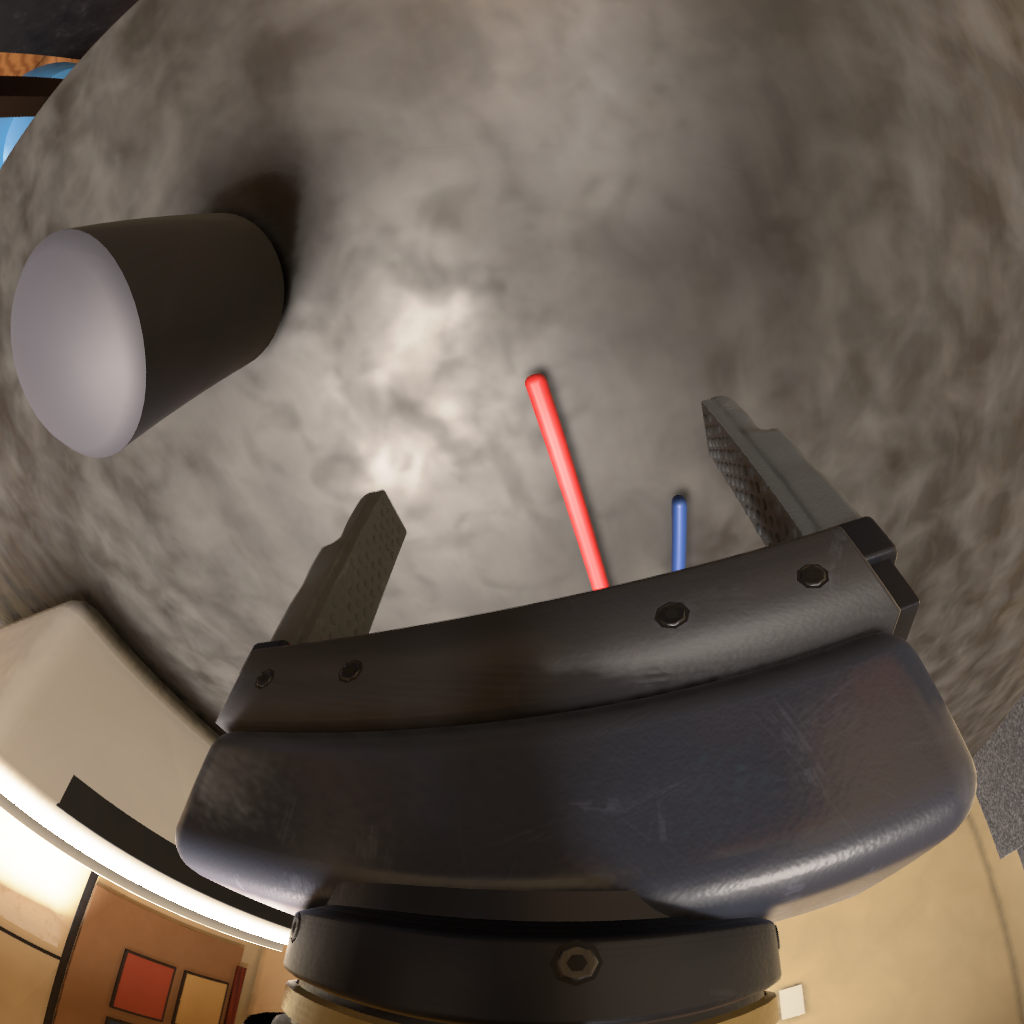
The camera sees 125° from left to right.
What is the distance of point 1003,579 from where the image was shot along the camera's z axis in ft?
0.853

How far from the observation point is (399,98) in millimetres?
138

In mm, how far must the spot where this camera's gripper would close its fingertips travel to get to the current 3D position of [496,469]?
82

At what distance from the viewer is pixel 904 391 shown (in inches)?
7.50

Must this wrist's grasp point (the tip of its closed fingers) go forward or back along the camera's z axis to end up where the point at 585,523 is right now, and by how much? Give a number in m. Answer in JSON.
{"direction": "forward", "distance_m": 0.085}

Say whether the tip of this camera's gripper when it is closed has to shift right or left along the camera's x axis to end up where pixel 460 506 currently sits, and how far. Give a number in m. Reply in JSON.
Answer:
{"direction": "left", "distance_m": 0.038}

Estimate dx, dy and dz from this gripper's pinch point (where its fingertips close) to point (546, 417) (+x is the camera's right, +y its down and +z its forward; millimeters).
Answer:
(5, -29, 54)

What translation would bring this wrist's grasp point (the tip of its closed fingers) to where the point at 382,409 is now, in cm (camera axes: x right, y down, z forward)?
(-7.3, -3.6, 6.4)

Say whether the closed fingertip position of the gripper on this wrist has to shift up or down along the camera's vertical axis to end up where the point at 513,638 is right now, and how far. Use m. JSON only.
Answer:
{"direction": "down", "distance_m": 0.032}

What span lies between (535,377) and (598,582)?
0.402ft

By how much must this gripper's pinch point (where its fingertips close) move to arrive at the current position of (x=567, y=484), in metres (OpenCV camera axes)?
(0.017, 0.001, 0.073)

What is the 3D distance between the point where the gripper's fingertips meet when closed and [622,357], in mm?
81

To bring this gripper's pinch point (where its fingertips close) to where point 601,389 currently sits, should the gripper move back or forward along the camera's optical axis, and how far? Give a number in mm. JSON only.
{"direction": "forward", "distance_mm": 53}

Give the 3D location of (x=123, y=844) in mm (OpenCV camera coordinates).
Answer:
(-365, 313, 251)

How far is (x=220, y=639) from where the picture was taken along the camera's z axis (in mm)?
335

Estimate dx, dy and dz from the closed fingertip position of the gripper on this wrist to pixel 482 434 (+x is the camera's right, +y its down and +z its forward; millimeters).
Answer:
(-25, -23, 69)

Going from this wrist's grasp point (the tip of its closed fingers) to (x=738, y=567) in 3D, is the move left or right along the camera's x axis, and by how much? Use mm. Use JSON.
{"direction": "right", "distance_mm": 22}

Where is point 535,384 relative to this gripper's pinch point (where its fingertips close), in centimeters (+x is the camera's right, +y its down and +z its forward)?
(0.0, -4.2, 4.6)
